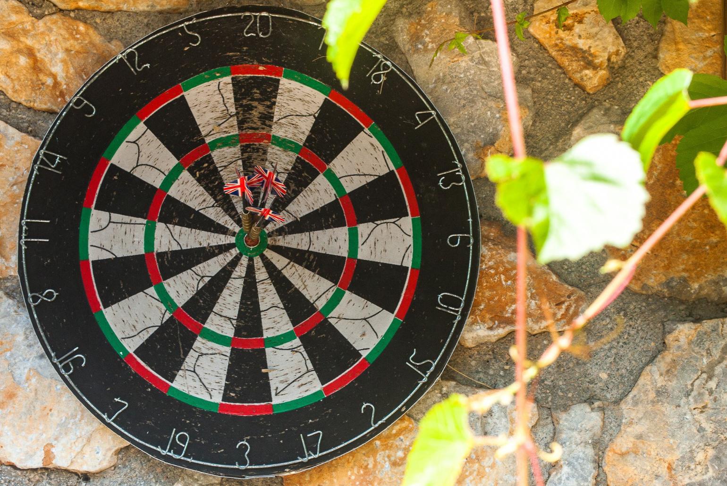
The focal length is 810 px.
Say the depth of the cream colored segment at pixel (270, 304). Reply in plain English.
Around 836 millimeters.
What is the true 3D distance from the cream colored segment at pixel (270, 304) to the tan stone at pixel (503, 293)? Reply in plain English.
Estimated: 239 millimeters.
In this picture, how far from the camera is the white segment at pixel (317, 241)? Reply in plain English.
834 millimeters, roughly.
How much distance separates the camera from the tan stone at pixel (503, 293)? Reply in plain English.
Somewhere near 810 millimeters.
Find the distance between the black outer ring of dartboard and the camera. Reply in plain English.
784 millimeters, roughly.
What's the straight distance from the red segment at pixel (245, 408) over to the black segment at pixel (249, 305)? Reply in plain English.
My estimate is 105 millimeters.
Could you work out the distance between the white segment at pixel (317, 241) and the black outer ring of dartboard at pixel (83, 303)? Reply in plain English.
About 238 millimeters apart.
